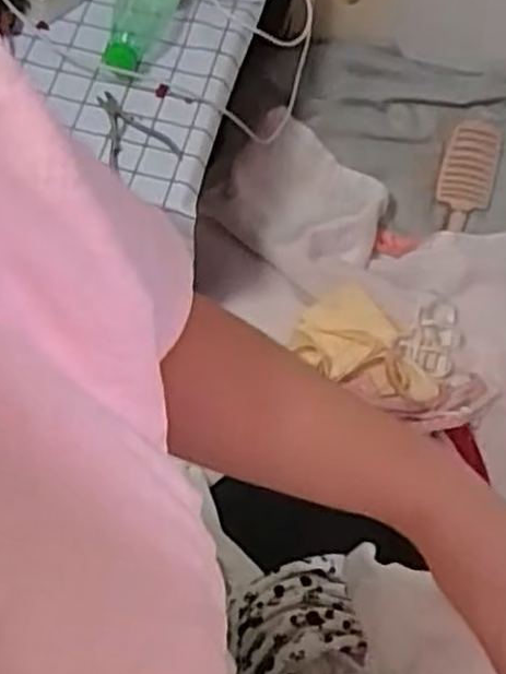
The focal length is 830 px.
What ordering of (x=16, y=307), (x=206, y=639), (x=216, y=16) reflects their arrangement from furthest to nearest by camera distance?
(x=216, y=16) → (x=206, y=639) → (x=16, y=307)

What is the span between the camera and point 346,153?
1.123 metres

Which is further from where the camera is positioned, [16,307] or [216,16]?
[216,16]

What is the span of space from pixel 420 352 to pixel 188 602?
0.742m

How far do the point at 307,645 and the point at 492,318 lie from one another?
525mm

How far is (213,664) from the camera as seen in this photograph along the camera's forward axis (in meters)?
0.299

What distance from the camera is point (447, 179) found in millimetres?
1119

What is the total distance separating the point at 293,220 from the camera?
1025 millimetres

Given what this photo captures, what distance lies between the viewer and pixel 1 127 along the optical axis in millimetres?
245

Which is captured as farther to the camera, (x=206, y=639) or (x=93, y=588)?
(x=206, y=639)

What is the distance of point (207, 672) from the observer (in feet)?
0.961

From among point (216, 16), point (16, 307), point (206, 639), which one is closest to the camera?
point (16, 307)

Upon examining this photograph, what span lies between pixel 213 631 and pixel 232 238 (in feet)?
2.542

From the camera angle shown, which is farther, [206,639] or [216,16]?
[216,16]

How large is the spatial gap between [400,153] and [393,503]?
816mm

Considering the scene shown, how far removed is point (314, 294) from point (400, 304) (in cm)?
10.7

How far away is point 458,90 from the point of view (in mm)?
1154

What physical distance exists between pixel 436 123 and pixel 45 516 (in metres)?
1.013

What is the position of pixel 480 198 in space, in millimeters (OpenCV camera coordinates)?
(289, -177, 1107)

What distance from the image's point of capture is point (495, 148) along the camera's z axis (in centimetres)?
111.9

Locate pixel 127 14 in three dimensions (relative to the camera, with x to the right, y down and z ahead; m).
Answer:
(-0.138, -0.349, 0.904)

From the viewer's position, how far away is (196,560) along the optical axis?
0.986 feet

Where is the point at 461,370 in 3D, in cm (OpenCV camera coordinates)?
(24.3, 4.1, 99.9)
